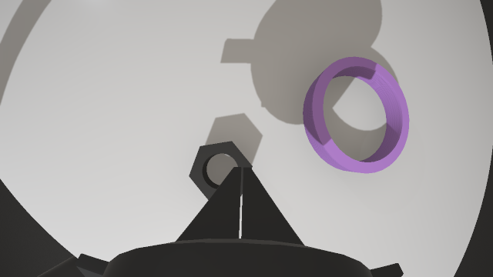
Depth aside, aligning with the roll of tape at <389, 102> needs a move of 13.0 centimeters to the right and 2.7 centimeters up.
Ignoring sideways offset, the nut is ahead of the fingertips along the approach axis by 2.0 centimeters.
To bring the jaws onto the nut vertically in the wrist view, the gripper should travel 1.4 centimeters down.
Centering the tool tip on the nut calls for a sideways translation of 2.8 centimeters to the left.
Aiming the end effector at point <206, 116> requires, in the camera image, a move up.
